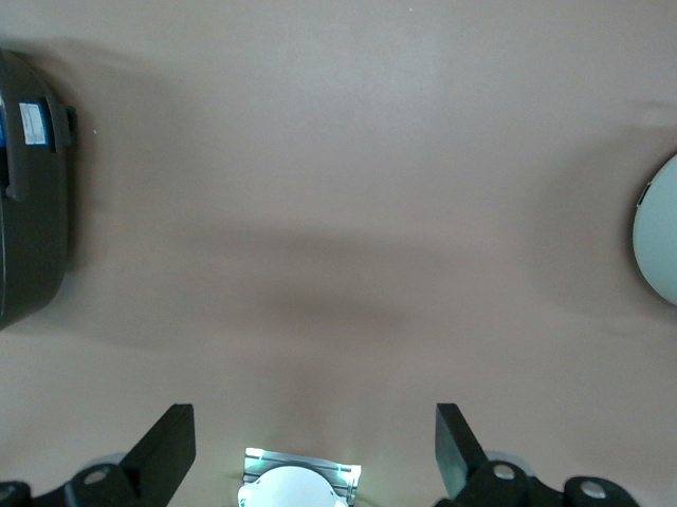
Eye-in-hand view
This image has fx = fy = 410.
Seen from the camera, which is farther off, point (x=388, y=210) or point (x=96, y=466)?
I think point (x=388, y=210).

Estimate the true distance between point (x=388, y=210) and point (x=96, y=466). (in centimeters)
Best guess: 48.7 centimetres.

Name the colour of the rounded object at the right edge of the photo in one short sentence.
It is a pale blue-green.

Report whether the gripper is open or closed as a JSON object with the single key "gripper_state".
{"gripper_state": "open"}

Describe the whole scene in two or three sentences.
The camera looks down on a plain, beige-grey surface that is mostly empty, with soft shadows across it. A dark, rounded object with a small label is cut off by the left edge, and a pale, rounded object is cut off by the right edge. Two black gripper fingers reach in from the bottom corners, with a white, rounded part between them at the bottom edge.

